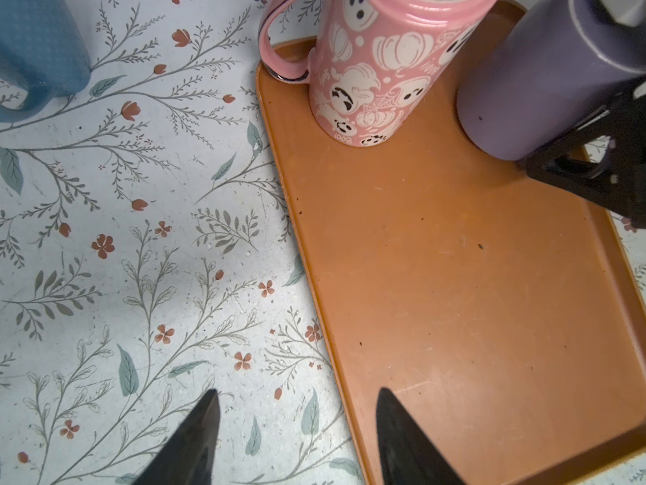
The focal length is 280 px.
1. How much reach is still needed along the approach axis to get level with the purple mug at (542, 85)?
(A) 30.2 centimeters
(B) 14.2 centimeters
B
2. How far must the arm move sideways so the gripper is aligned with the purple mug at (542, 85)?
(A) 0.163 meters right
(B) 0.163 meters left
A
